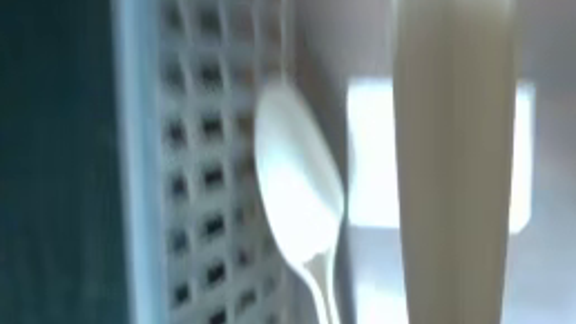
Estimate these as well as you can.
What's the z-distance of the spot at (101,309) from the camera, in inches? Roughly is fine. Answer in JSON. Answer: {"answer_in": 11}
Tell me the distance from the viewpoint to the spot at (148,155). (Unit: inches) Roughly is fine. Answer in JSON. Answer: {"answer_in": 7}
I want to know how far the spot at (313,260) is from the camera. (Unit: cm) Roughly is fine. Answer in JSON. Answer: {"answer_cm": 25}
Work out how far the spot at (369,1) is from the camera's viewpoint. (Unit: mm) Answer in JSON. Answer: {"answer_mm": 239}
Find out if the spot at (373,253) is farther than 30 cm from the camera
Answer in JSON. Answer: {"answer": false}
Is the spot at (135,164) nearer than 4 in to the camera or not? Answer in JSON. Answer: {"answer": false}
